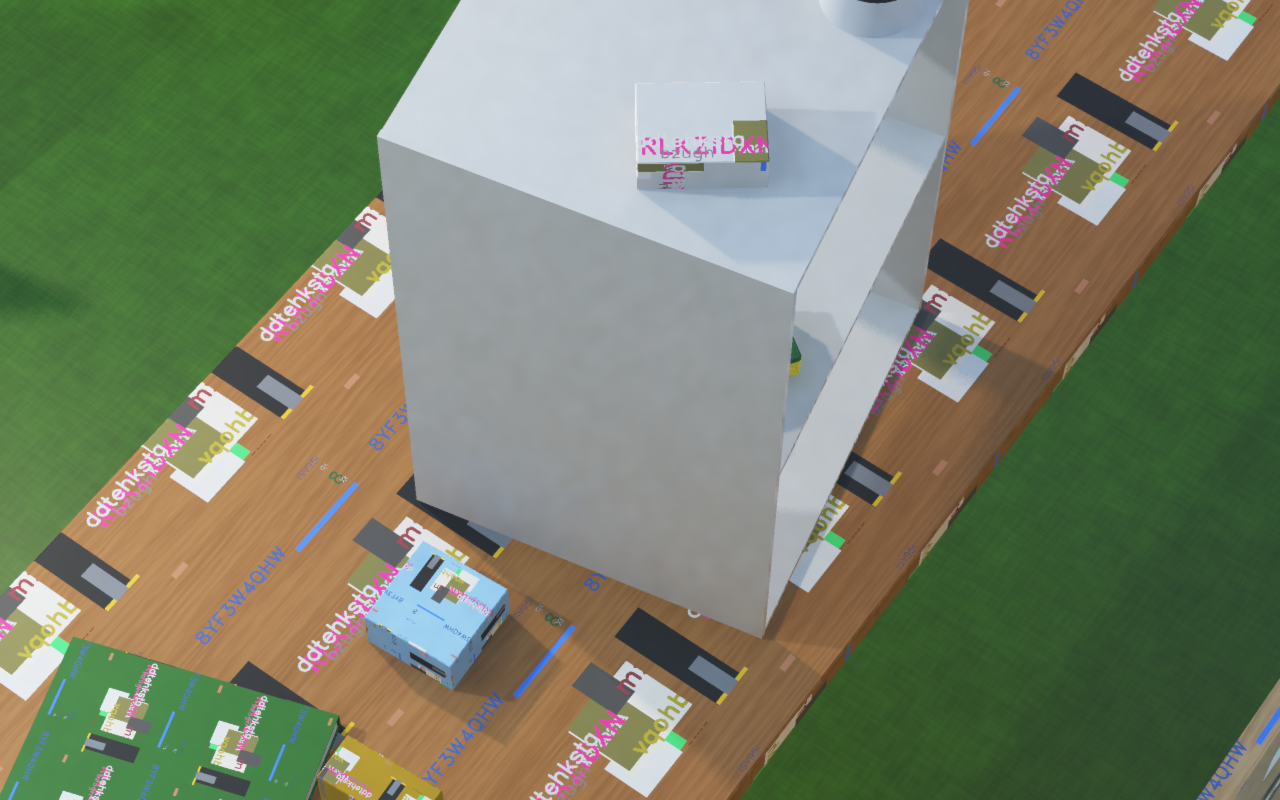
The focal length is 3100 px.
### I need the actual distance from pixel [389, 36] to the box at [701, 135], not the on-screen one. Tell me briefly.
6.2 ft or so.

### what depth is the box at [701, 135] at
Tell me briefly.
About 7.0 ft.

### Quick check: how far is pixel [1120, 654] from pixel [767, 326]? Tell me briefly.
Just about 4.8 ft.

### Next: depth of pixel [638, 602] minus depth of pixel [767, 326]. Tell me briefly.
Close to 1.4 ft.

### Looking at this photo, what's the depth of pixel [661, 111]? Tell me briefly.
Estimated at 7.0 ft.

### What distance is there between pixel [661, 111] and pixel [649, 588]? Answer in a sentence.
My estimate is 1.8 ft.

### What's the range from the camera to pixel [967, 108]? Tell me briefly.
Approximately 9.3 ft.

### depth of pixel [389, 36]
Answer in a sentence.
Pixel [389, 36] sits about 13.0 ft away.

